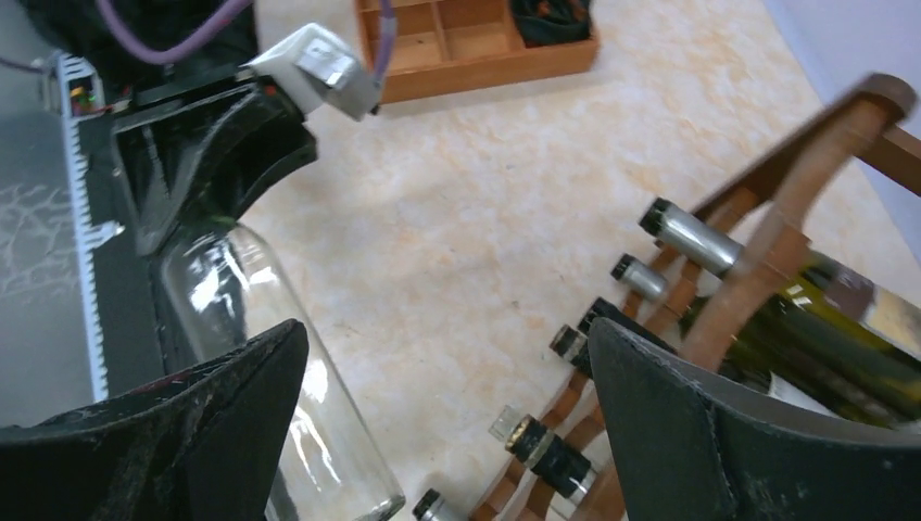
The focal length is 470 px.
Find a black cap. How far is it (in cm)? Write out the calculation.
Pixel: (651, 223)
Opposite edges: (647, 232), (663, 199)
Span in the image = √((663 - 647)² + (232 - 199)²) = 37 px
Real span ≈ 2.7 cm
Depth = focal length · real span / span in the image = 470 · 2.7 / 37 = 34.3 cm
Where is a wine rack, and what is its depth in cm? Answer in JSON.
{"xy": [852, 130], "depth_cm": 25.3}
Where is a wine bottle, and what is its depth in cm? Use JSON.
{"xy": [848, 322], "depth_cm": 29.7}
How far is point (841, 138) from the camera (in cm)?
25.5
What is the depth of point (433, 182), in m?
0.517
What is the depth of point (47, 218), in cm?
48.7
